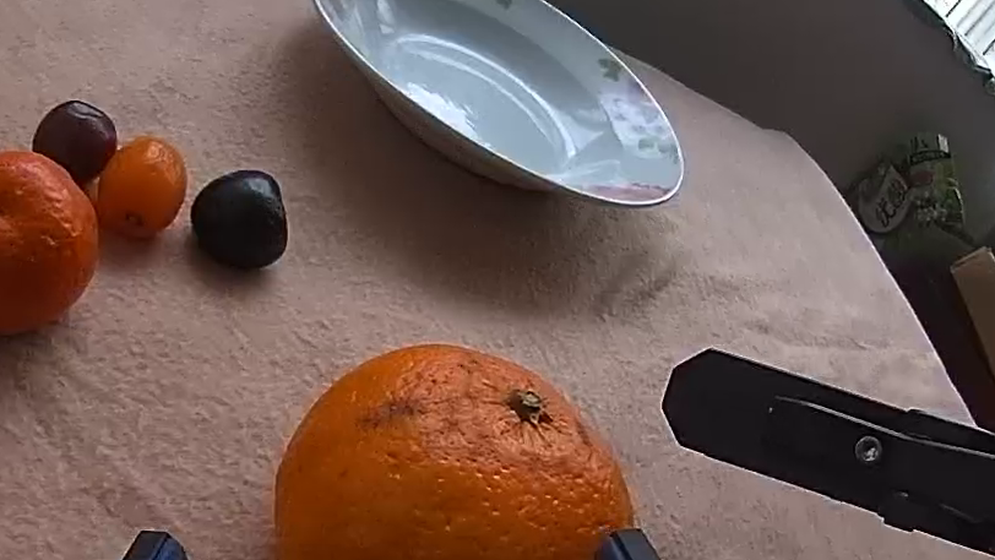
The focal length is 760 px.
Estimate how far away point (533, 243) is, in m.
0.274
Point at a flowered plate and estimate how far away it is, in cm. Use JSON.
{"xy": [625, 109], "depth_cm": 33.6}
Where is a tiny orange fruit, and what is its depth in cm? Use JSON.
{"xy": [141, 185], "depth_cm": 18.4}
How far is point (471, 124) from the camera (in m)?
0.301
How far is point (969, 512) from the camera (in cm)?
8.8
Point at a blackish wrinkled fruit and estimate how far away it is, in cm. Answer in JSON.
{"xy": [239, 219], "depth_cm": 19.4}
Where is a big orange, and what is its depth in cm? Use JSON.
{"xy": [447, 514], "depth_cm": 11.9}
